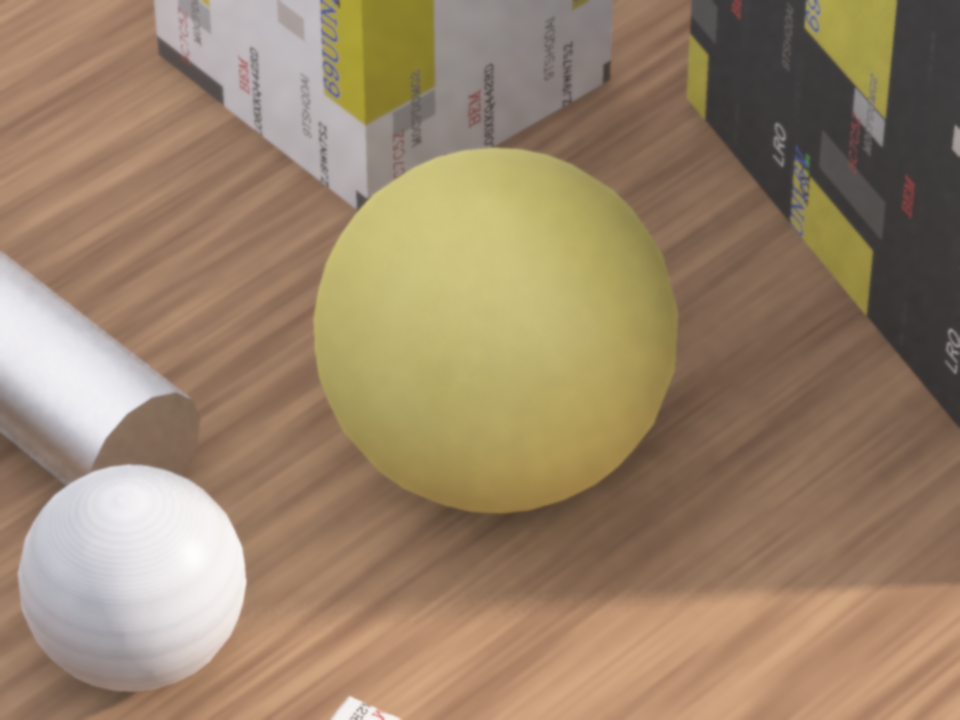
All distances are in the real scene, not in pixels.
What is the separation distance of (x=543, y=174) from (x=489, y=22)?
87 millimetres

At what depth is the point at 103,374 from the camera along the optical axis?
0.682 metres

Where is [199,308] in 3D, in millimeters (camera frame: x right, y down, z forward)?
(-55, -10, 733)

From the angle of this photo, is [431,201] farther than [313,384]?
No

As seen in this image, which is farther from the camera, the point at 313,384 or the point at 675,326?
the point at 313,384

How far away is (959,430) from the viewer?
708 mm

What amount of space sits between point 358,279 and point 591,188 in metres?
0.045

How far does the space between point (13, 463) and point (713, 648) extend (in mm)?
139

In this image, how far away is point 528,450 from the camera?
65.5cm

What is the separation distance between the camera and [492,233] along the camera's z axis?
651 mm

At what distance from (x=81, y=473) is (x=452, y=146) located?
122 mm

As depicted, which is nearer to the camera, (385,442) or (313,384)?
(385,442)

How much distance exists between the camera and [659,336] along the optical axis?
664 mm

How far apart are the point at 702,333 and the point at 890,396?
40 mm

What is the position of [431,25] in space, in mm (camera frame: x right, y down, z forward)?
(-10, -66, 731)

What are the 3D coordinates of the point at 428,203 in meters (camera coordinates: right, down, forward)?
(-0.009, -0.028, 0.658)

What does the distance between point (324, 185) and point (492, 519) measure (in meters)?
0.100

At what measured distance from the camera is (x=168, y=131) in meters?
0.772

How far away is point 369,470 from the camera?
70.1 cm

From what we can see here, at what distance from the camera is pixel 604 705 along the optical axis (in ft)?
2.161

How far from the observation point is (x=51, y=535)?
0.641 m
